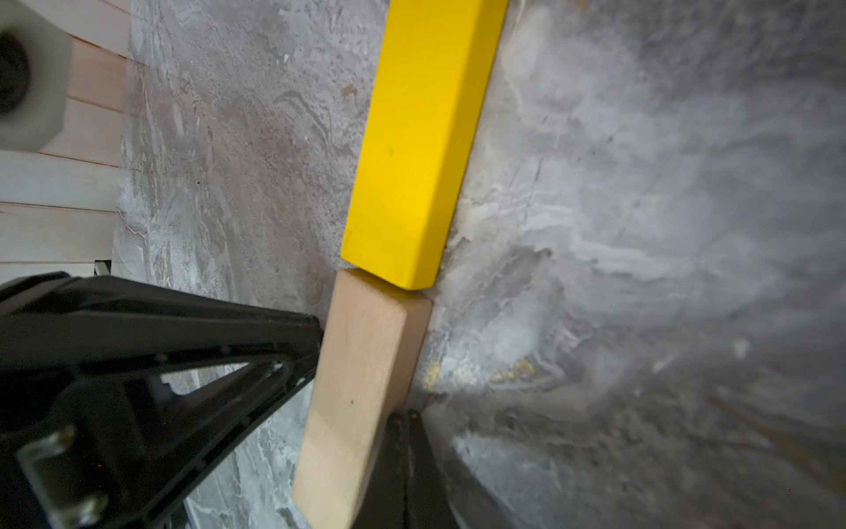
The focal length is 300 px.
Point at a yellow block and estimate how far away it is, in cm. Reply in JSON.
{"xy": [439, 45], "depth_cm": 7.3}
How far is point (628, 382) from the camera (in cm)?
6.3
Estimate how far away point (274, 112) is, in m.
0.145
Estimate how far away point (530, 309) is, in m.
0.075
